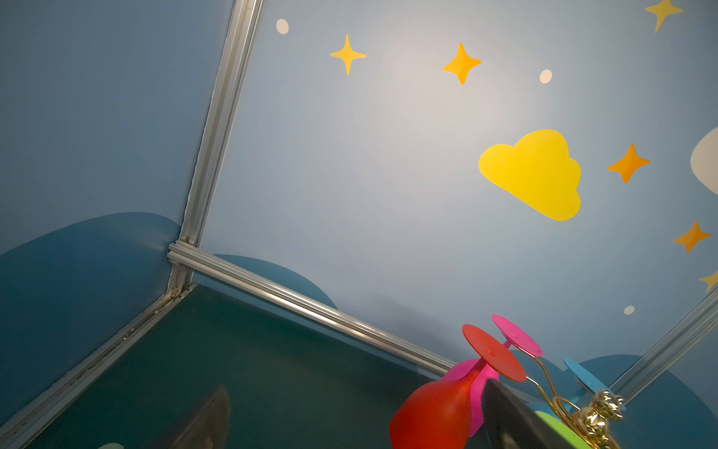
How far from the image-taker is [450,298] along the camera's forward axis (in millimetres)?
621

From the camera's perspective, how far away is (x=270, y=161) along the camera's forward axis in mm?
504

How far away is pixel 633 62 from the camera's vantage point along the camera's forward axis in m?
0.45

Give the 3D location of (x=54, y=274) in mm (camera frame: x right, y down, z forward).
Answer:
(-366, 26, 308)

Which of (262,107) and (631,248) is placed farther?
(631,248)

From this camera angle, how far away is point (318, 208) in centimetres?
53.8

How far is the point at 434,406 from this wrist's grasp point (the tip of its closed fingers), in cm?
24.8

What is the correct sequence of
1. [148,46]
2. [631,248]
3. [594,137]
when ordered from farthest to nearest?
[631,248] → [594,137] → [148,46]

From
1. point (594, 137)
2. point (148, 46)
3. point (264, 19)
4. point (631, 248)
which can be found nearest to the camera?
point (148, 46)

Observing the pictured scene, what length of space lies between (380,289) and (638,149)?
1.898 feet

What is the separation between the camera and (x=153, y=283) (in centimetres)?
50.7

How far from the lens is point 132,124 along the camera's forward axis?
13.09 inches

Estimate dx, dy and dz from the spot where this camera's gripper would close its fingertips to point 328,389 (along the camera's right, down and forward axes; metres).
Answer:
(-0.048, 0.206, 0.405)

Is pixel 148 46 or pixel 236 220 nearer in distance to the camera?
pixel 148 46

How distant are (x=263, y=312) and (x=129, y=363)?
0.789ft

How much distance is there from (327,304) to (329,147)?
339mm

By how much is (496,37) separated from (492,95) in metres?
0.08

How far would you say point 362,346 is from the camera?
0.63 m

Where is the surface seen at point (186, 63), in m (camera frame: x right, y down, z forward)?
(-0.247, -0.256, 0.373)

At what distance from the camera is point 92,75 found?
26.4cm

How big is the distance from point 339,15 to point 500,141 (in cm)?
35.9

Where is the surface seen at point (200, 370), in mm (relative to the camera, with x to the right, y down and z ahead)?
(-252, 184, 415)

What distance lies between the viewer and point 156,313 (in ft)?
1.65

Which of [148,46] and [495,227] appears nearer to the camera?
[148,46]

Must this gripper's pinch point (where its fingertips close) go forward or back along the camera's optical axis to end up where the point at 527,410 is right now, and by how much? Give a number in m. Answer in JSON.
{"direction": "back", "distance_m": 0.020}

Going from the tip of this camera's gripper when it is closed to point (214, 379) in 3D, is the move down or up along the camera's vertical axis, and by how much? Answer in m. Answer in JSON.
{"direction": "down", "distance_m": 0.147}

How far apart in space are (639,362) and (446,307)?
57.4cm
